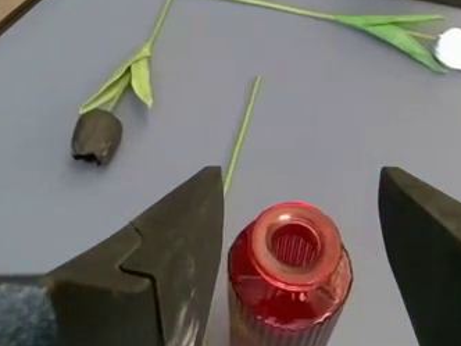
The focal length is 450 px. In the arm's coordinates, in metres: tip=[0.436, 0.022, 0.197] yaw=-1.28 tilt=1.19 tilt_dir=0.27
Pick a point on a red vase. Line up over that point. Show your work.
Red vase: pixel (289, 285)
Spot straight below the gripper: (277, 322)
Gap right in the picture ≈ 0.003 m
Gap up in the picture ≈ 0.007 m
Picture right, in the arm's axes = (cos(yaw), sin(yaw)) = (cos(-1.28), sin(-1.28)) = (0.287, -0.958)
Picture up, in the arm's axes = (-sin(yaw), cos(yaw)) = (0.958, 0.287)
Move = gap right × picture right + gap up × picture up = 0.003 × (0.287, -0.958) + 0.007 × (0.958, 0.287) = (0.008, -0.001) m
Target = tip + move = (0.436, 0.022) + (0.008, -0.001) = (0.444, 0.021) m
Distance to move = √(0.008² + (-0.001)²) = 0.008 m
Lined up before moving (within 0.02 m)? 0.008 < 0.02, so yes
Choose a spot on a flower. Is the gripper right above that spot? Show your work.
Flower: pixel (458, 49)
Spot straight below the gripper: (277, 322)
Gap right in the picture ≈ 0.190 m
Gap up in the picture ≈ 0.292 m
Picture right, in the arm's axes = (cos(yaw), sin(yaw)) = (cos(-1.28), sin(-1.28)) = (0.287, -0.958)
Picture up, in the arm's axes = (-sin(yaw), cos(yaw)) = (0.958, 0.287)
Move = gap right × picture right + gap up × picture up = 0.190 × (0.287, -0.958) + 0.292 × (0.958, 0.287) = (0.334, -0.098) m
Target = tip + move = (0.436, 0.022) + (0.334, -0.098) = (0.770, -0.076) m
Distance to move = √(0.334² + (-0.098)²) = 0.348 m
Lined up (within 0.02 m)? 0.348 ≥ 0.02, so no
